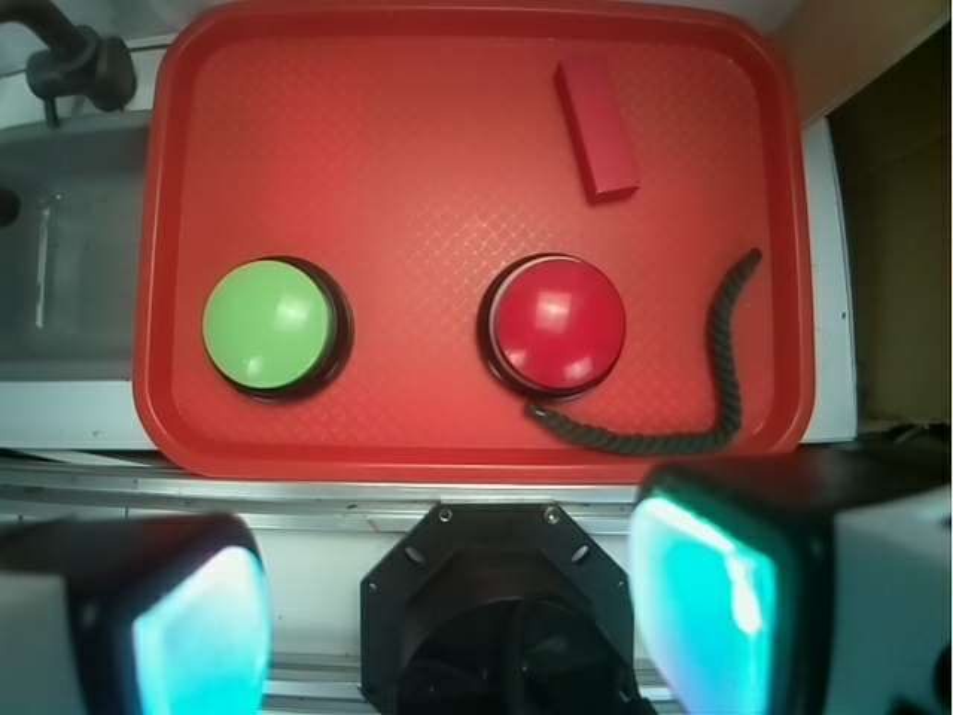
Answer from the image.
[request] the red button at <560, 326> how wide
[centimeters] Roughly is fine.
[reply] Approximately 8 cm.
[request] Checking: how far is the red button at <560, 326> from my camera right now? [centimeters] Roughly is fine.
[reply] Approximately 25 cm.
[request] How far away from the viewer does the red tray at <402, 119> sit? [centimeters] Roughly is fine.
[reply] Approximately 30 cm.
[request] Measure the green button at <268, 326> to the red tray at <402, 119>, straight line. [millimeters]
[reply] Approximately 151 mm.
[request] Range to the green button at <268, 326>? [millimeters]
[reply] Approximately 255 mm.
